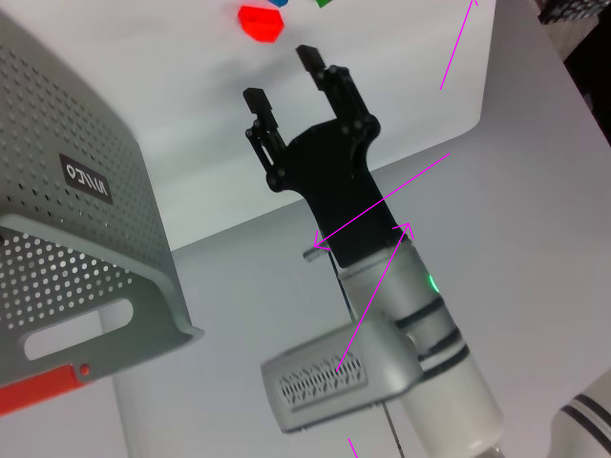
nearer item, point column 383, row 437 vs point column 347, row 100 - point column 347, row 100
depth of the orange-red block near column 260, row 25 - 43.4 centimetres
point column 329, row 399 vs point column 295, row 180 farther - point column 295, row 180
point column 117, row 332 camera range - 53.5 centimetres
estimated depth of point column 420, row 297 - 37.7 centimetres
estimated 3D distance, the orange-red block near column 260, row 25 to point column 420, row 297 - 23.2 centimetres
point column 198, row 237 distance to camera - 84.0 centimetres
